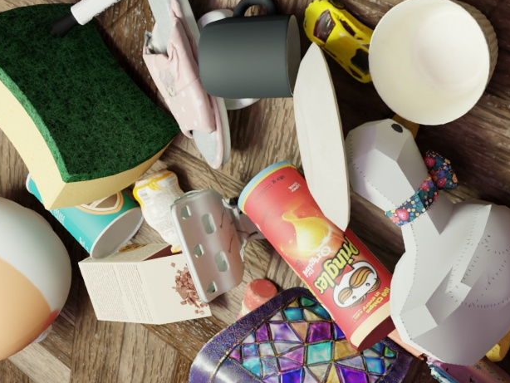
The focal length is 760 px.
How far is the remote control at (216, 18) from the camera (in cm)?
87.9
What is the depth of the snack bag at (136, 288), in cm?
109.5
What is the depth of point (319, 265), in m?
0.796
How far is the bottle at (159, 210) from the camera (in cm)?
101.8
